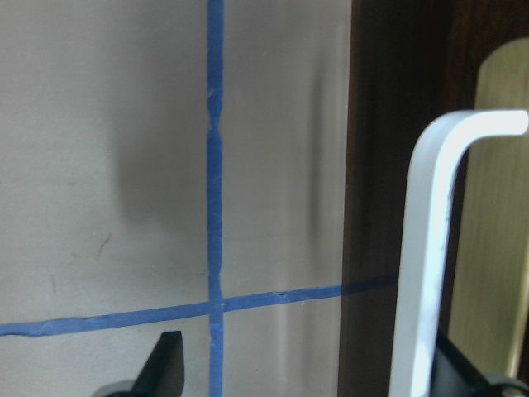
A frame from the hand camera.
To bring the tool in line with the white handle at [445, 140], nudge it right.
